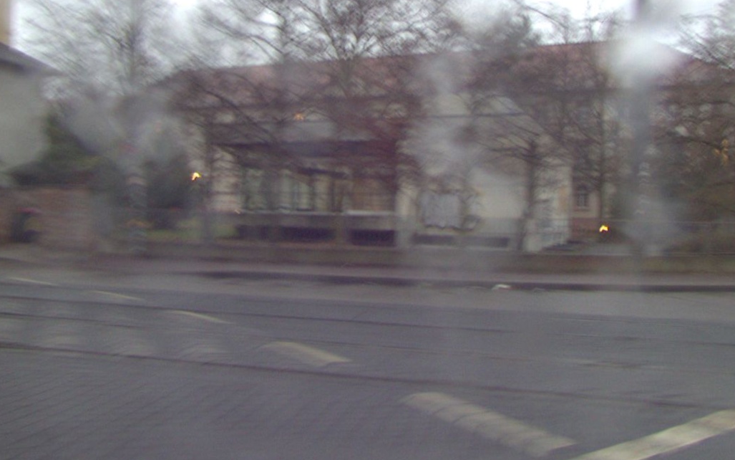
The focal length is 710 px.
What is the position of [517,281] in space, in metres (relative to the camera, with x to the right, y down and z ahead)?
(3.21, 1.07, 15.63)

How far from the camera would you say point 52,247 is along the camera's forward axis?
67.6 feet

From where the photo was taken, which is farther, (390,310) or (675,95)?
(675,95)

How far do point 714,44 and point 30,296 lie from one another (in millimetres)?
19188

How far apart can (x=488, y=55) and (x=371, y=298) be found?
333 inches

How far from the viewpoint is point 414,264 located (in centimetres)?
1762

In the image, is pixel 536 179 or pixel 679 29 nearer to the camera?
pixel 679 29

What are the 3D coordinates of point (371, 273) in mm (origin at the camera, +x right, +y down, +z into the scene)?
(57, 913, 15772)

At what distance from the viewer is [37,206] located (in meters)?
20.8

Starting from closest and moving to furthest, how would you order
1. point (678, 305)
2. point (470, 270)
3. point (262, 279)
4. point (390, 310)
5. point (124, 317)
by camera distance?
point (124, 317) → point (390, 310) → point (678, 305) → point (262, 279) → point (470, 270)

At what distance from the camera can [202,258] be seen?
1861cm

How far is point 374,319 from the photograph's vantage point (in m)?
9.71

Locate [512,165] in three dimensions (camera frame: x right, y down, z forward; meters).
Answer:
(5.40, -2.33, 26.94)

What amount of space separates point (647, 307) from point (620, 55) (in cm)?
3718

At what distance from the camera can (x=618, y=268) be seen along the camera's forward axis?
18119mm

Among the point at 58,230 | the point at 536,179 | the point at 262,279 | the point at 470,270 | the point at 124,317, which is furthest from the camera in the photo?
the point at 536,179

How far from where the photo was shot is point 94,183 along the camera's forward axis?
20.0 m

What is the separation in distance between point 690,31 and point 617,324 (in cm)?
1485

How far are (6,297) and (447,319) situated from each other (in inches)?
261

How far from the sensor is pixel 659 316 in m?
11.0

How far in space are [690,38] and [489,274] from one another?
10.6 metres

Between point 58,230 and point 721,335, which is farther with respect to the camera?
point 58,230

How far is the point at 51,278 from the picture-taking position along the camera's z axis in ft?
44.7
